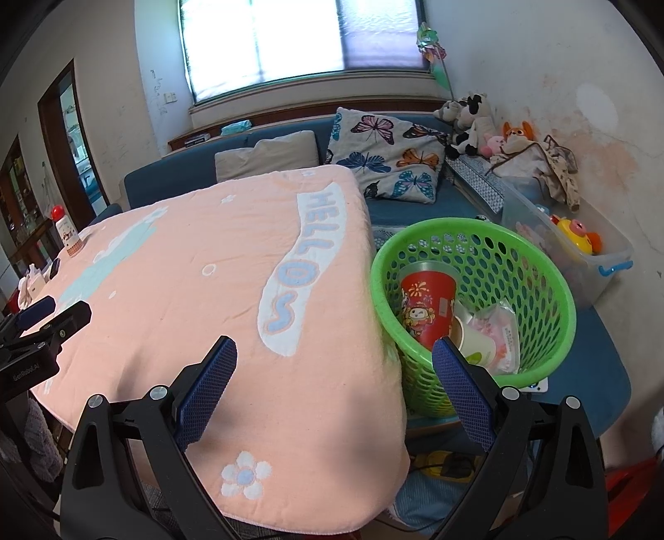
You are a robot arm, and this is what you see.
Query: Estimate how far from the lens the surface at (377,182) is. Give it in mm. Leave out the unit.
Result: 1122
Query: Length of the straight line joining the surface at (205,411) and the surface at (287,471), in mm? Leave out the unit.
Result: 132
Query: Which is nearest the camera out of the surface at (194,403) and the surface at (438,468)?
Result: surface at (194,403)
